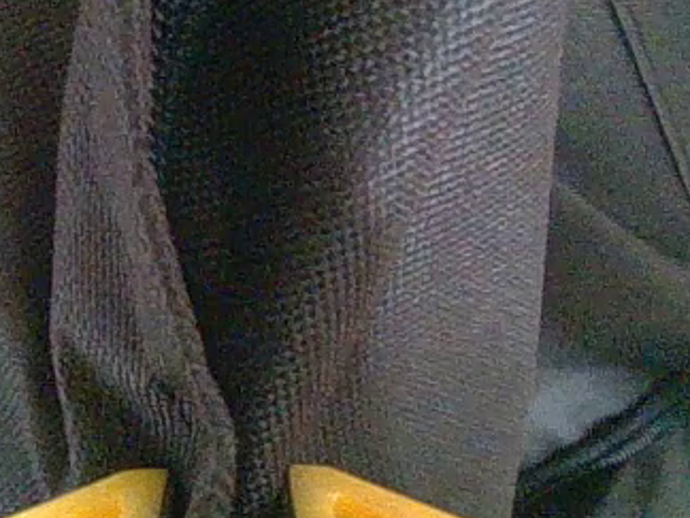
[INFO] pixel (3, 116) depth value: 12 centimeters.
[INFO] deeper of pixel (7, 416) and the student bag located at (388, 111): Pixel (7, 416).
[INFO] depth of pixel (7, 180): 12 centimeters.
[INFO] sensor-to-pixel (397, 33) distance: 9 centimeters.
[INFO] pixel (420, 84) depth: 9 centimeters.
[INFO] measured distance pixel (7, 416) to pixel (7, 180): 4 centimeters.
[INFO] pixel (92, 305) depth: 10 centimeters.
